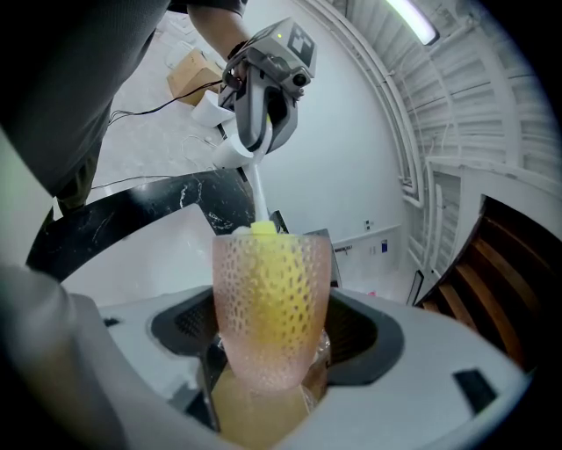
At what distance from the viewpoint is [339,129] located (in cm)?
157.7

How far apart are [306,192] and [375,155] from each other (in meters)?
1.230

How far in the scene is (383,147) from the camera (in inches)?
58.29

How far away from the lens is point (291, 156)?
1906 mm

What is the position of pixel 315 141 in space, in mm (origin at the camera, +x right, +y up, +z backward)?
(599, 1214, -1732)

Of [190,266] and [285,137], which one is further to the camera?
[190,266]

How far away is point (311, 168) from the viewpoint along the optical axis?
6.262 ft

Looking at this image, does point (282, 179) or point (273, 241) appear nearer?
point (273, 241)

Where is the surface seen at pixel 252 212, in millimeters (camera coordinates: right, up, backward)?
(-109, 52, -624)

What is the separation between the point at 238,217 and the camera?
0.523 meters

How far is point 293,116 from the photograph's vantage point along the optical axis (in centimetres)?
15.7

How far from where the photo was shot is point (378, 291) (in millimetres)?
2416

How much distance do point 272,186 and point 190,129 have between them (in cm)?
150.9

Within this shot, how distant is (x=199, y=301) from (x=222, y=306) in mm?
14

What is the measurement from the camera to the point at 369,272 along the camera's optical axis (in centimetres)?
233.3

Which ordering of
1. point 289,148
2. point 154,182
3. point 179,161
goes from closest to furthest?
1. point 154,182
2. point 179,161
3. point 289,148

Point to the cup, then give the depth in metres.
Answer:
(271, 307), 0.058 metres

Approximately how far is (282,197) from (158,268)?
208.9 cm
